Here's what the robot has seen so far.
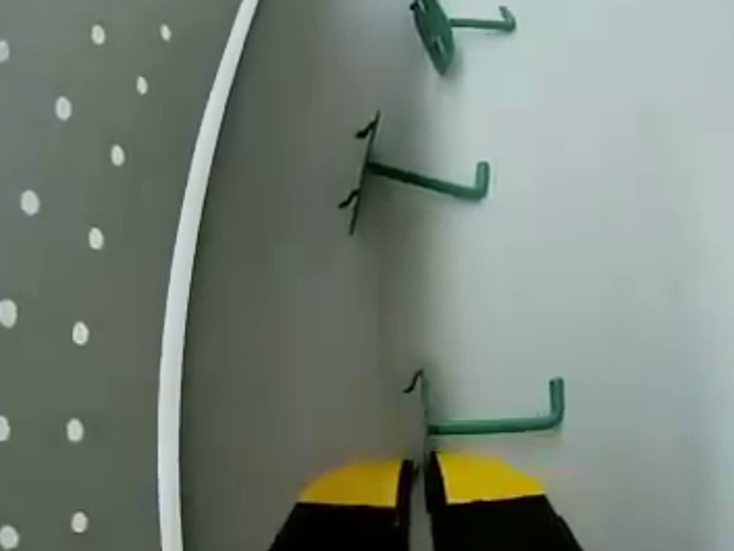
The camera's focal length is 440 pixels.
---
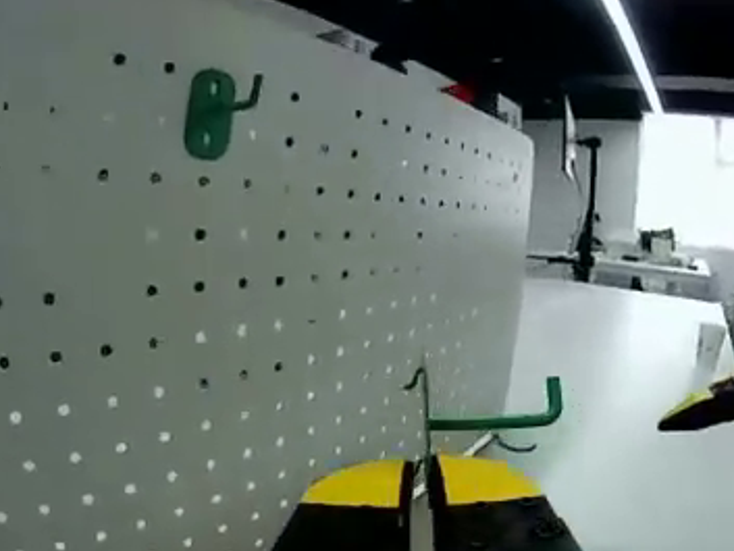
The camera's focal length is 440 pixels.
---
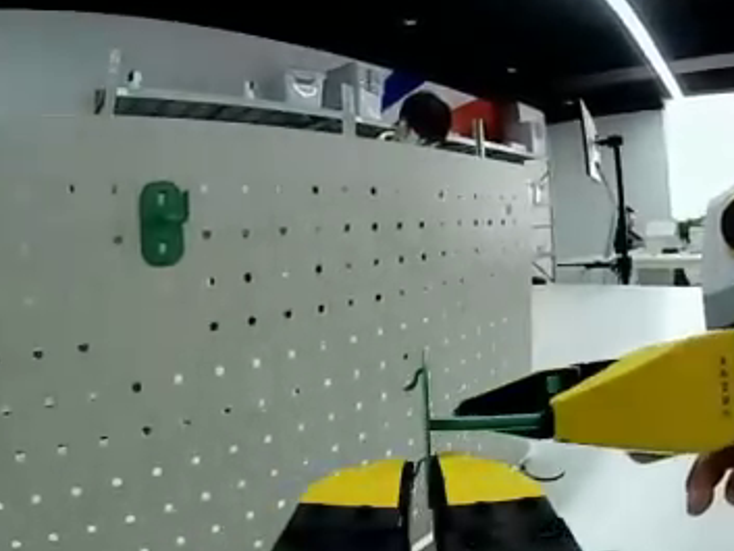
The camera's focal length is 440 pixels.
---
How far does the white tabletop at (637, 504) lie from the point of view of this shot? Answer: Around 0.362 metres.
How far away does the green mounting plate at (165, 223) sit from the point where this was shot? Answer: Around 0.218 metres.
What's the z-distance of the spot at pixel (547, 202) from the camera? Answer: Around 4.630 metres.
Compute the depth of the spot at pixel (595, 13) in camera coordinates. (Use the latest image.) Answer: Around 2.963 metres.
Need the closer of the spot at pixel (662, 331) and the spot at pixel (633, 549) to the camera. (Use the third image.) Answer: The spot at pixel (633, 549).
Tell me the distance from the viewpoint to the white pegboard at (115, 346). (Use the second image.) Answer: Around 0.180 metres.
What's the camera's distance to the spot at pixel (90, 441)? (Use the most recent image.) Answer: Around 0.189 metres.
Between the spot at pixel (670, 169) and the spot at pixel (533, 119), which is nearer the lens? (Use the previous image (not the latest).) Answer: The spot at pixel (670, 169).
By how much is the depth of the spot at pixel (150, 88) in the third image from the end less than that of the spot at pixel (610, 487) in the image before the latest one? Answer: 0.261 metres.
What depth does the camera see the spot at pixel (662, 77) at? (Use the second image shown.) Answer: Around 3.814 metres.
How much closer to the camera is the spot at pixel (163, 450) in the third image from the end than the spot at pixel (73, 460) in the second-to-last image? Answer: 0.032 metres.
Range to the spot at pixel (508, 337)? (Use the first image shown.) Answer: Around 0.130 metres.
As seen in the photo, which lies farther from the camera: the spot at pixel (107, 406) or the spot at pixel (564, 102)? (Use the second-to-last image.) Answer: The spot at pixel (564, 102).
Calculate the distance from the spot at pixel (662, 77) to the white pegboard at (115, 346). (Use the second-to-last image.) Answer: Around 5.503 metres.
